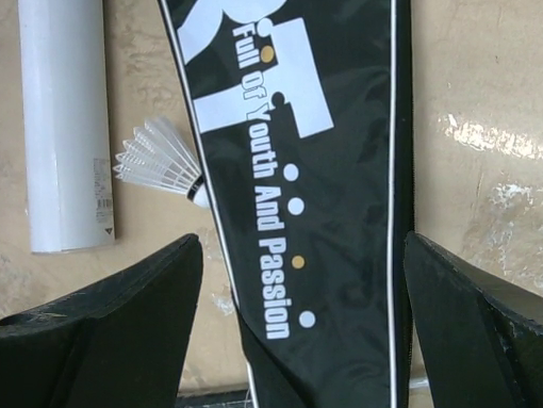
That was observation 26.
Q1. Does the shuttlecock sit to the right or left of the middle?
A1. left

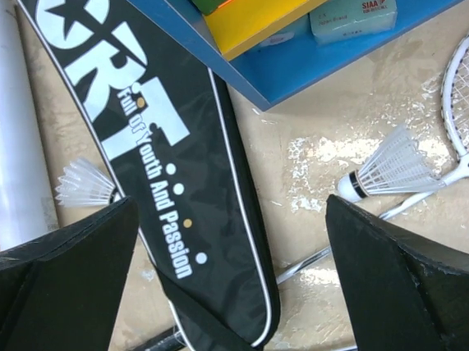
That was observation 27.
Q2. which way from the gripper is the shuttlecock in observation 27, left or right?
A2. left

